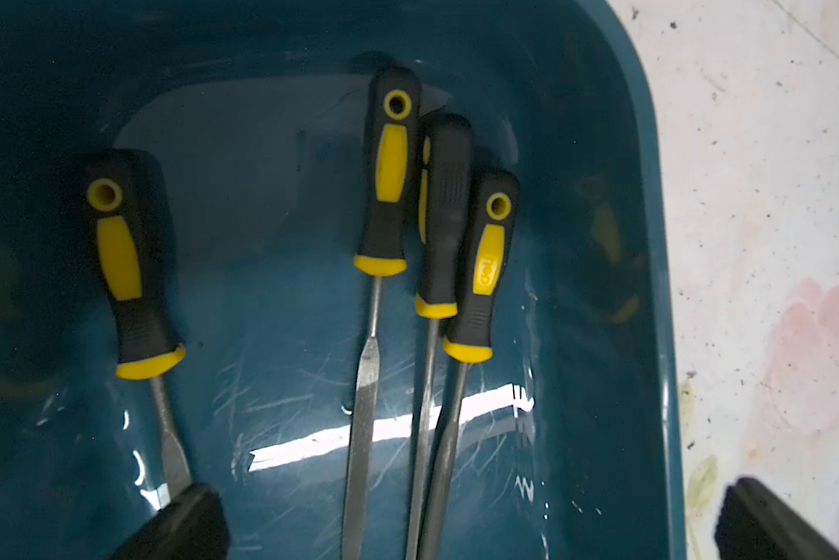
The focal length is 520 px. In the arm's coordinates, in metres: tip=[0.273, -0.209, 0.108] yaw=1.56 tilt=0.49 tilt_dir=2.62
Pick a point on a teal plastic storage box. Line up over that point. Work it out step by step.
Teal plastic storage box: at (646, 167)
Going straight down, the gripper lands at: (406, 357)
Error right in the picture ≈ 0.050 m
Error up in the picture ≈ 0.060 m
Picture right, in the arm's axes = (cos(yaw), sin(yaw)) = (cos(1.56), sin(1.56)) = (0.011, 1.000)
Picture up, in the arm's axes = (-sin(yaw), cos(yaw)) = (-1.000, 0.011)
Move = error right · picture right + error up · picture up = 0.050 · (0.011, 1.000) + 0.060 · (-1.000, 0.011) = (-0.059, 0.051) m
Goal = tip + move = (0.273, -0.209) + (-0.059, 0.051) = (0.214, -0.158) m
Distance to move = √((-0.059)² + 0.051²) = 0.078 m
Lined up before moving (within 0.02 m)? 0.078 ≥ 0.02, so no
